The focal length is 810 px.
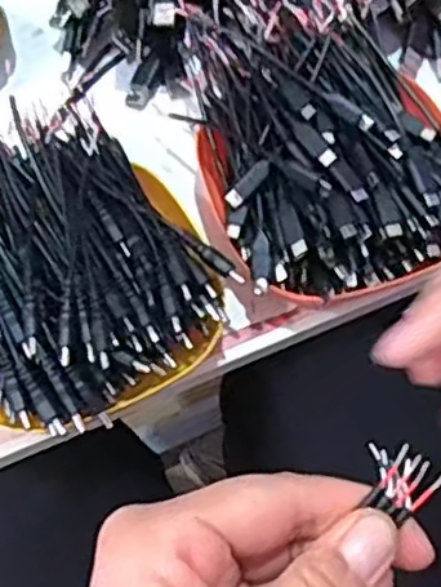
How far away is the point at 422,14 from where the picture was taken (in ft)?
1.642

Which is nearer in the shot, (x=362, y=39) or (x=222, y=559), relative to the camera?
(x=222, y=559)

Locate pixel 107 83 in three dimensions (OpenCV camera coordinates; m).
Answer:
(-0.067, -0.125, 0.490)

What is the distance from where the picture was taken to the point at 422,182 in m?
0.398

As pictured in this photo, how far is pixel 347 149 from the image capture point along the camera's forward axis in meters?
0.409

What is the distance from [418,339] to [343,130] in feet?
0.686

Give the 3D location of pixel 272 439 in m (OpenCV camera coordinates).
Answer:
(0.030, 0.083, 0.458)

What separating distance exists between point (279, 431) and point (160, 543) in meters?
0.257

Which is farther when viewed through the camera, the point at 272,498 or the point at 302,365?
the point at 302,365

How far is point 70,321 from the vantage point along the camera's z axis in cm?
36.0

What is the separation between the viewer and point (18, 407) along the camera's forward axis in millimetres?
354

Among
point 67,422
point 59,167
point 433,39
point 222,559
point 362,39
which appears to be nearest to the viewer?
point 222,559

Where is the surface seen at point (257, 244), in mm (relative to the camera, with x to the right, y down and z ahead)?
(18, -24, 402)

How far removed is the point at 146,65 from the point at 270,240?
0.157m

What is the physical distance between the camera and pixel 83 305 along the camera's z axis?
14.36 inches

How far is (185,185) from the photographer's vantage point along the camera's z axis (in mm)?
470

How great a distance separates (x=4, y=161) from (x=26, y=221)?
0.121ft

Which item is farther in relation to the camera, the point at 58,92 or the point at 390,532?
the point at 58,92

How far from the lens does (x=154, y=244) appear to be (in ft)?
1.254

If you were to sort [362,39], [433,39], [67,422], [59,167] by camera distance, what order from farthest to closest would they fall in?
[433,39], [362,39], [59,167], [67,422]

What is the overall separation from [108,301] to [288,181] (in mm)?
104

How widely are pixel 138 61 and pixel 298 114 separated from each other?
13.5cm

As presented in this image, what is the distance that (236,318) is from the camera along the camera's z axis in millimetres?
426
